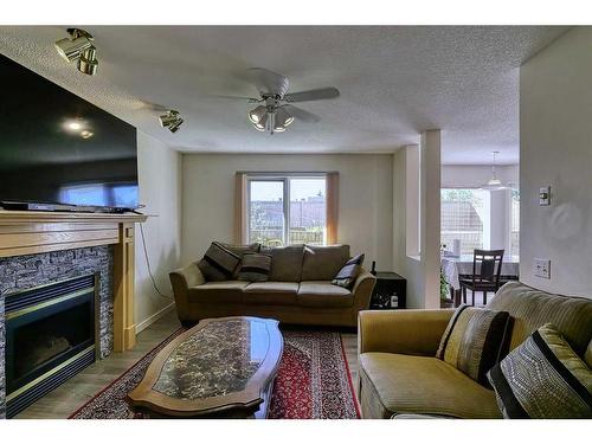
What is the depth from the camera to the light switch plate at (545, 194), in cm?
202.0
